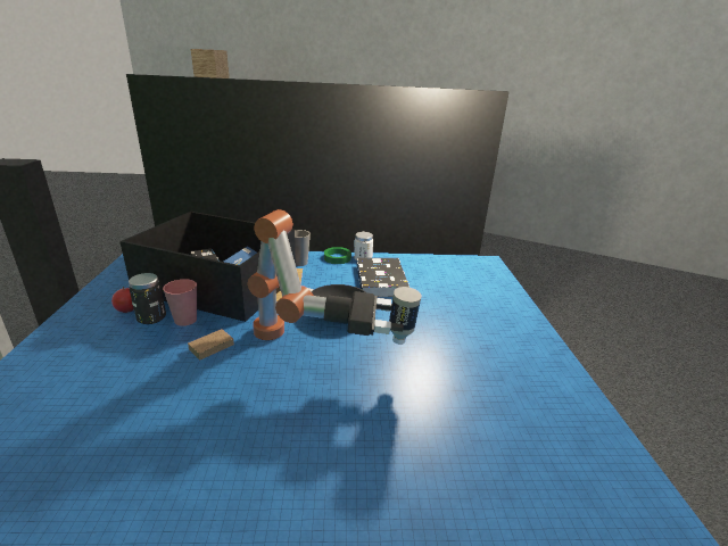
1. What's the depth of the surface at [316, 358] in this frame?
1050mm.
2. Where along the depth axis is the jar at [363, 245], counting from the camera?
1521mm.
3. How far does the camera sit from the surface at [125, 296]?
1163mm.
4. Depth estimate for the bottle at [404, 312], please.
916mm.
5. How much distance separates the camera from the surface at [130, 265]?
1242mm.
6. What's the spatial distance between the bottle at [404, 312] and the jar at [363, 245]?
638mm.
7. Estimate depth: the surface at [672, 388].
2265mm.
